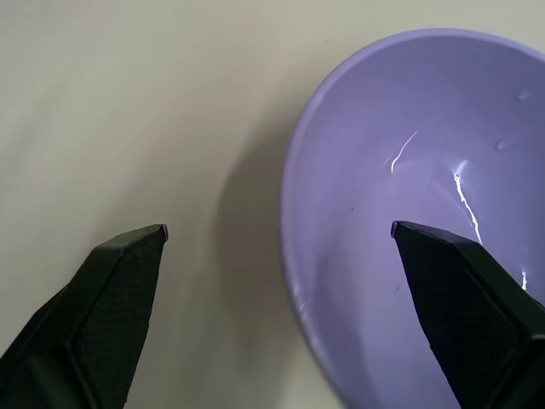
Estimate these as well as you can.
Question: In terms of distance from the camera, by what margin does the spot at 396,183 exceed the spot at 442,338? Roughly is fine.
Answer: around 3 inches

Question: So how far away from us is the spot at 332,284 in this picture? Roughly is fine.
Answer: around 5 inches

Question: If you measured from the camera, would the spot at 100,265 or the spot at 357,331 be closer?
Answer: the spot at 100,265

